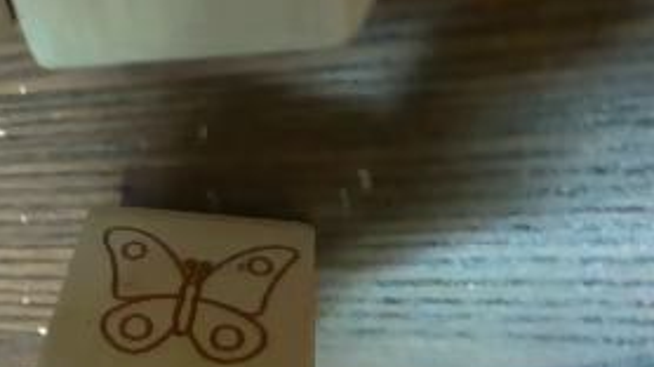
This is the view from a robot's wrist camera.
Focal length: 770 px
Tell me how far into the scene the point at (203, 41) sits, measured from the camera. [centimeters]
6.1

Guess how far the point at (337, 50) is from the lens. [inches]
3.7

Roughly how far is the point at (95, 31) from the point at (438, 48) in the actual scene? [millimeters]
43

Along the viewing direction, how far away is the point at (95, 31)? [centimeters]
6.3

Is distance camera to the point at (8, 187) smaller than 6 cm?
Nope.

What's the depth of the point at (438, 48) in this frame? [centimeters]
9.1

